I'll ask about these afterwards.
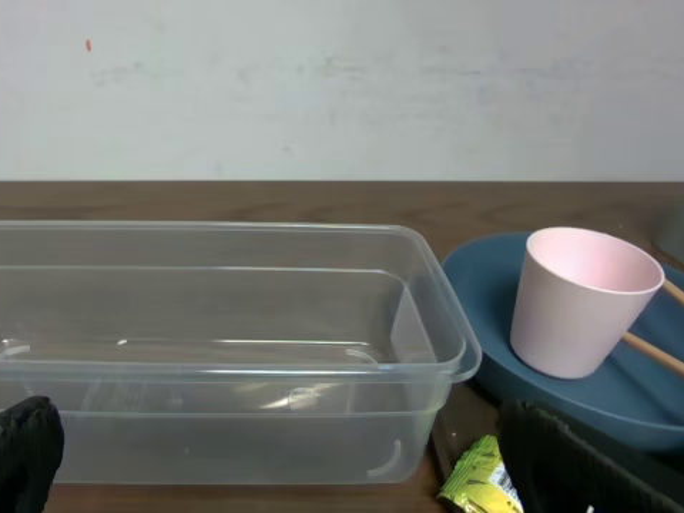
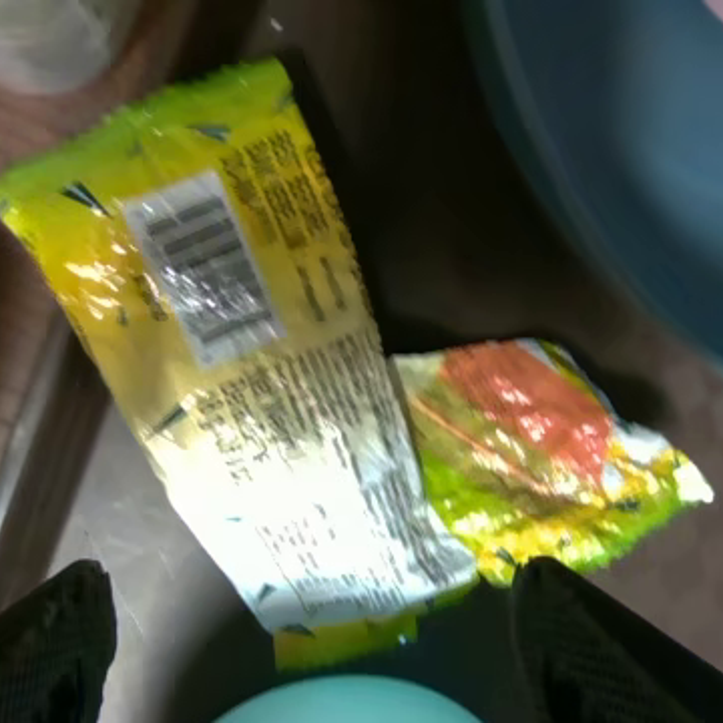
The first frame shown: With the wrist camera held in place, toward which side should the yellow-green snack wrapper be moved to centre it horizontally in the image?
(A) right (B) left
(B) left

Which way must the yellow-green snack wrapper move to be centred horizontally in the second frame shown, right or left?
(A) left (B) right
(B) right

